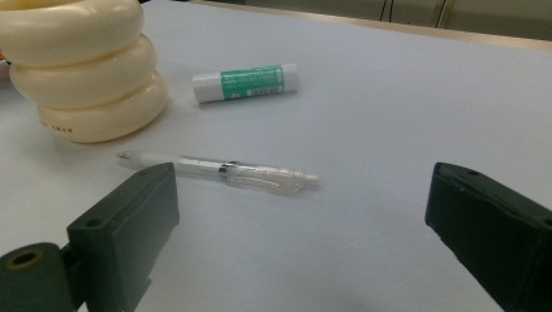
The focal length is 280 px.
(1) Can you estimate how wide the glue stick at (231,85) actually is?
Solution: ~0.024 metres.
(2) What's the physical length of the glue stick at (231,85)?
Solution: ~0.093 metres.
